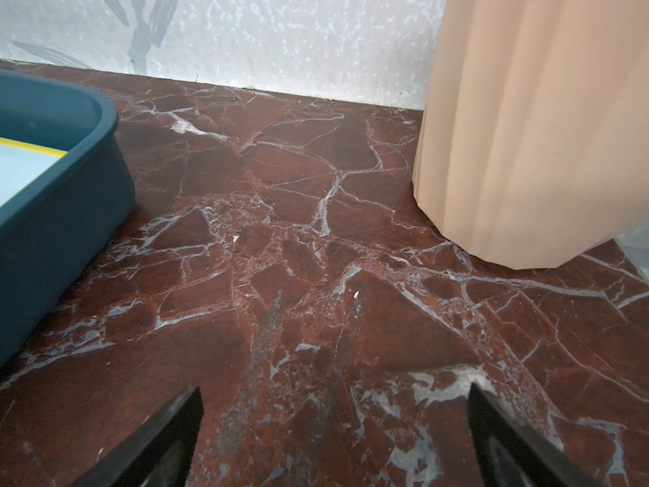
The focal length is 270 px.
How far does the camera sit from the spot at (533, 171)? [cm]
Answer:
Around 14.8 cm.
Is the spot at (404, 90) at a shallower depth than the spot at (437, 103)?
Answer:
no
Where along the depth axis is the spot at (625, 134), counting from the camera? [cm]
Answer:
I'd say 11.8 cm.
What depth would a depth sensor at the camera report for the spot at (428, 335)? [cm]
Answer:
18.1 cm from the camera.
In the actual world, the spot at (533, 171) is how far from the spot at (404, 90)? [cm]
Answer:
Around 29.8 cm, point to point.
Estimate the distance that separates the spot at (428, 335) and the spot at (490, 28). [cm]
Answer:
That's roughly 16.4 cm.
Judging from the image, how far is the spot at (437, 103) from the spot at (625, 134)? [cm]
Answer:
~10.1 cm
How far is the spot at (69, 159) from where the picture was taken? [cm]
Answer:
That's 15.0 cm.
